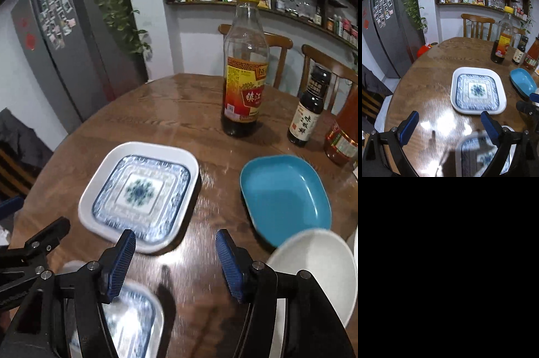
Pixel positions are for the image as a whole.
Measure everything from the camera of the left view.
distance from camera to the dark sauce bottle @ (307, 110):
19.6 centimetres
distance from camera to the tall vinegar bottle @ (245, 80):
18.2 centimetres
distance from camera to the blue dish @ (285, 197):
20.2 centimetres
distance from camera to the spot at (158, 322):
13.3 centimetres
